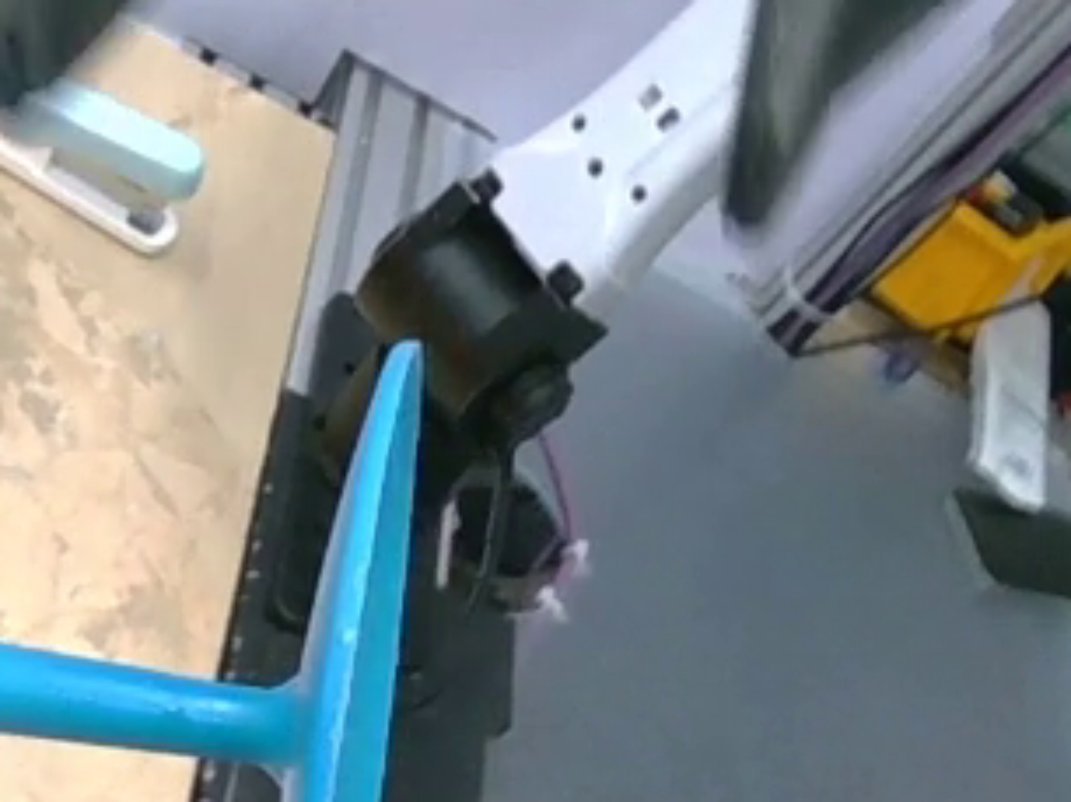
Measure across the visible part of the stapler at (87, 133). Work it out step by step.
Physical span ≈ 5.2 cm
Edges: (53, 200), (108, 95)
Span in the image = sqrt((108 - 53)^2 + (200 - 95)^2) = 119 px
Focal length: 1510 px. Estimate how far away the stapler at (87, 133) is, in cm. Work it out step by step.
Depth = focal length * physical span / span in the image = 1510 * 5.2 / 119 = 66.0 cm
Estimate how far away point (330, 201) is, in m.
0.765
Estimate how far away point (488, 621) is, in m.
0.650
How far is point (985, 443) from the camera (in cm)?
91.9
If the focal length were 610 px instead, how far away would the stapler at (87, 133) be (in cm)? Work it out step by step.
Depth = focal length * physical span / span in the image = 610 * 5.2 / 119 = 26.7 cm
